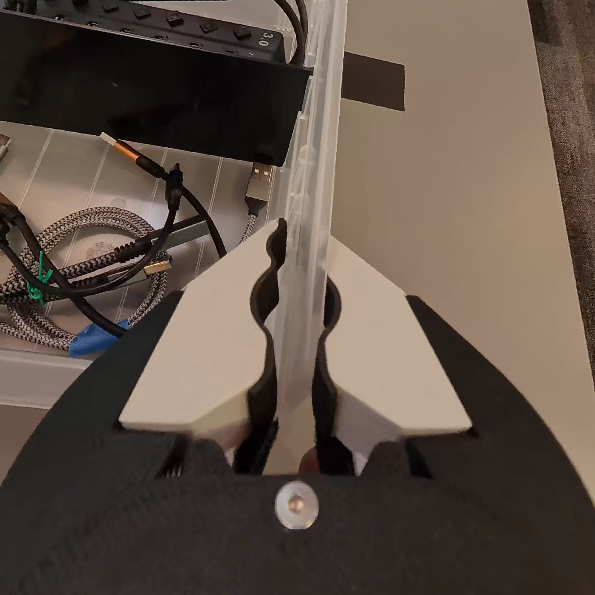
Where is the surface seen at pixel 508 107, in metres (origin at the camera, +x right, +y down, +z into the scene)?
(0.166, -0.151, 0.267)

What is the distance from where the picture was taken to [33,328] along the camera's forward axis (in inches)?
6.77

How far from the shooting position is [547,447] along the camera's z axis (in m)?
0.065

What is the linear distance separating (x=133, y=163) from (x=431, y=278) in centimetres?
19.6

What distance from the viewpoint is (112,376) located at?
2.91 inches

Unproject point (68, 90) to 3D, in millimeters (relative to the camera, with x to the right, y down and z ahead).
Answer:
(-119, -108, 174)

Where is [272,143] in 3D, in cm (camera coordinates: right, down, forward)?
(-1.5, -9.1, 20.0)

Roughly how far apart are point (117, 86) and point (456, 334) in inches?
7.52

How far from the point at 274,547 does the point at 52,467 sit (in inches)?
1.50

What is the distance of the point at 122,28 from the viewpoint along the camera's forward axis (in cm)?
19.4

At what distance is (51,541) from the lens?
0.171 ft

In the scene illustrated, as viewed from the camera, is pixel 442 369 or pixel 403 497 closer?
pixel 403 497

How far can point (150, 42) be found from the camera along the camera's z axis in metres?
0.142

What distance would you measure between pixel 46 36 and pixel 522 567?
0.224 m

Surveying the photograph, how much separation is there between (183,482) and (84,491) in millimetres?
16

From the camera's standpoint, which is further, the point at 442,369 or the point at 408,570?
the point at 442,369

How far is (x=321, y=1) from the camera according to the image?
0.550 ft

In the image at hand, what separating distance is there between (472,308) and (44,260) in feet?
0.762

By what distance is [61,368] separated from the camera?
0.443 ft

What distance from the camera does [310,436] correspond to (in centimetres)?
18.7
